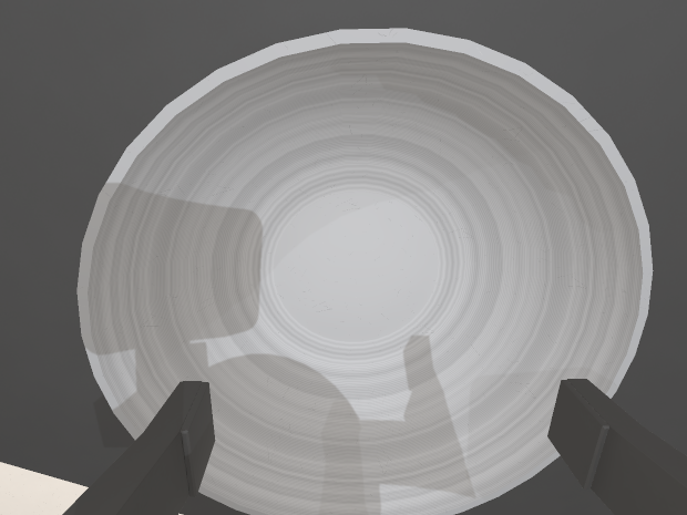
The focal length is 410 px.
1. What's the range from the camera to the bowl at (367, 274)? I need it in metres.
0.184
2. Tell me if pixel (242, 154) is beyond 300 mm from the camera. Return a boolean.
false
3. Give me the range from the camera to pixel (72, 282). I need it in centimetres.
18.3
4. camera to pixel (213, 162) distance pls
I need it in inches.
5.3
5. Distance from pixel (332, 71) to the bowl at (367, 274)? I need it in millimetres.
93
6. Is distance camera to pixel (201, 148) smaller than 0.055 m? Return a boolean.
false
